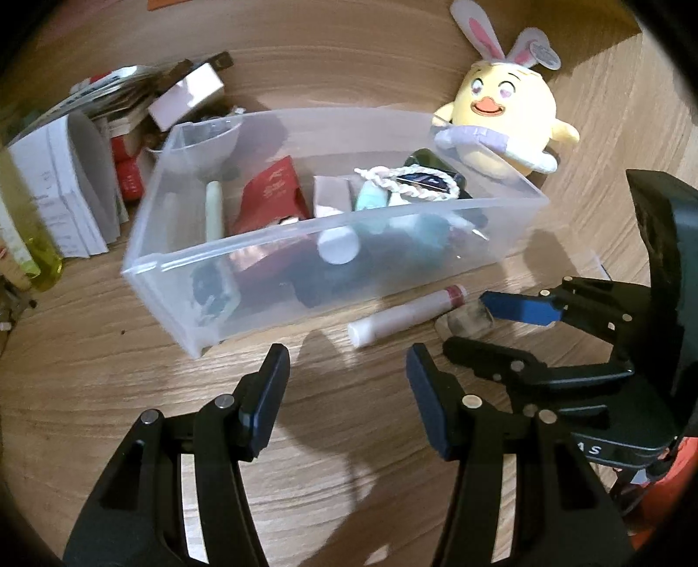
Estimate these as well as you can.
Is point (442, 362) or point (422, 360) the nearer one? Point (422, 360).
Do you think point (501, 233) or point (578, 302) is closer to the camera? Point (578, 302).
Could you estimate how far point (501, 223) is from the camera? About 6.2 inches.
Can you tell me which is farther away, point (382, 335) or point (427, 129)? Point (427, 129).
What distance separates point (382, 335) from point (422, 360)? About 2.0 inches.
